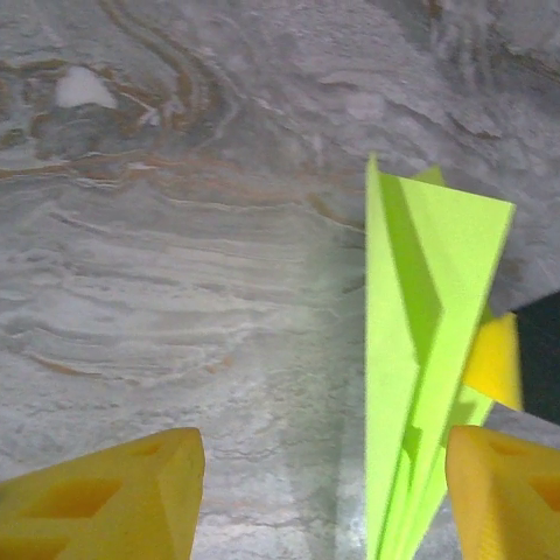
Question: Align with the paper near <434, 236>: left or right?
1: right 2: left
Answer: 1

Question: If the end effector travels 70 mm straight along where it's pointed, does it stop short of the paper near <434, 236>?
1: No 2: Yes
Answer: 2

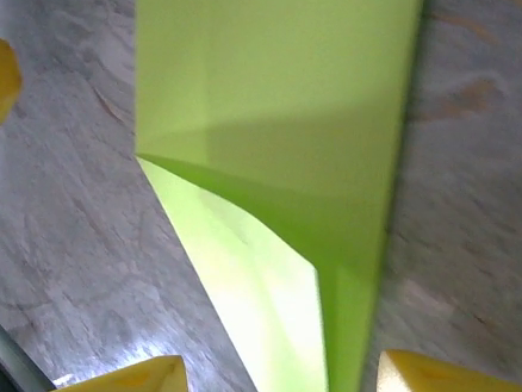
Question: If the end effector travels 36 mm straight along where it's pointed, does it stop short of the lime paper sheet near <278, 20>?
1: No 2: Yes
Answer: 2

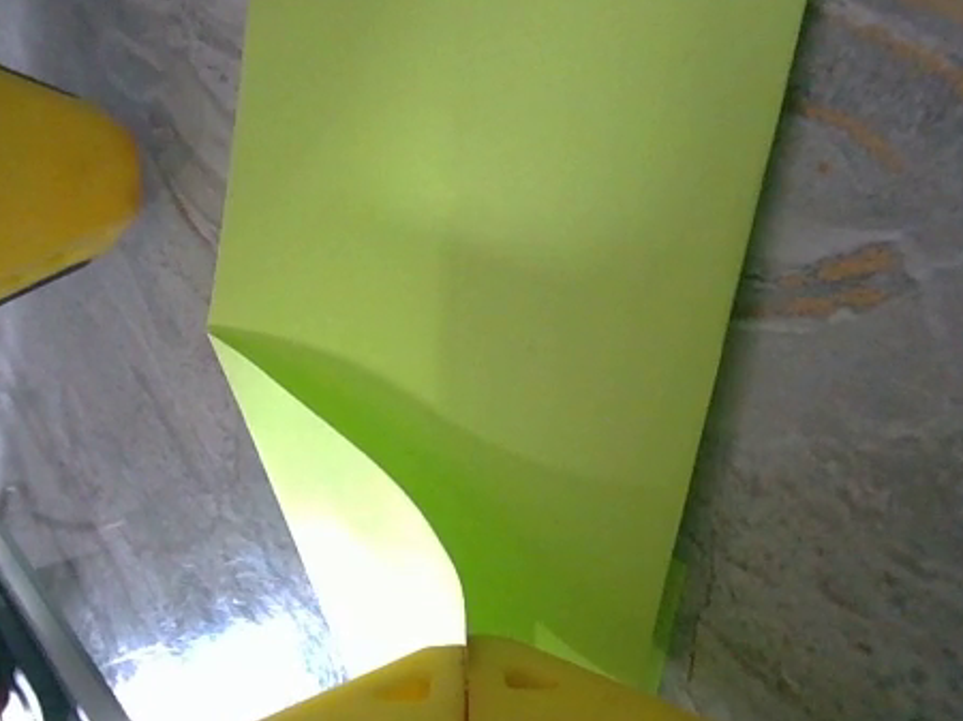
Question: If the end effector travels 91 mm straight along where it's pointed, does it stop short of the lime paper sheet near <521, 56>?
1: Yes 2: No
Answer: 2

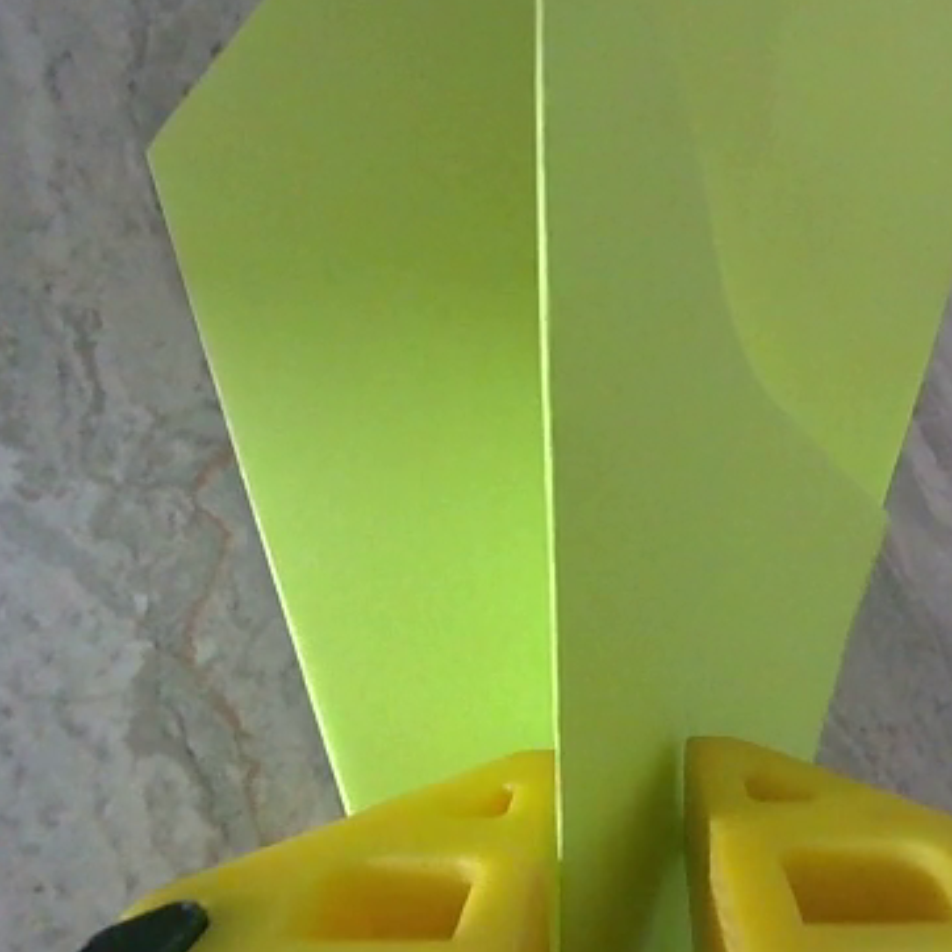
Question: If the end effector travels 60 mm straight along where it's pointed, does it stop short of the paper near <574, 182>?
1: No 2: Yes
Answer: 1

